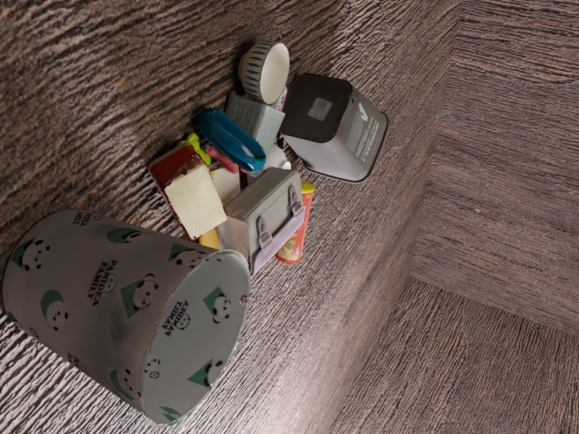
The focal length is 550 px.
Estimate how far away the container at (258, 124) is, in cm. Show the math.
Opposite edges: (225, 109), (279, 128)
Physical span across the line of sight: about 11.0 cm
Span in the image = sqrt((279 - 225)^2 + (128 - 109)^2) = 57 px
Distance = focal length * physical span / span in the image = 550 * 11.0 / 57 = 106.1 cm
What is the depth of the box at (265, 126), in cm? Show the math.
Opposite edges: (285, 86), (288, 169)
Physical span across the line of sight: about 17.0 cm
Span in the image = sqrt((288 - 285)^2 + (169 - 86)^2) = 83 px
Distance = focal length * physical span / span in the image = 550 * 17.0 / 83 = 112.7 cm
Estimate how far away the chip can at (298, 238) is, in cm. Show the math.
Opposite edges: (313, 184), (285, 263)
Physical span across the line of sight: about 21.7 cm
Span in the image = sqrt((313 - 285)^2 + (263 - 184)^2) = 84 px
Distance = focal length * physical span / span in the image = 550 * 21.7 / 84 = 142.1 cm
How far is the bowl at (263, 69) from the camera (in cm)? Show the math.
Opposite edges: (270, 41), (270, 105)
Physical span across the line of sight: about 12.0 cm
Span in the image = 105 - 41 = 64 px
Distance = focal length * physical span / span in the image = 550 * 12.0 / 64 = 103.1 cm
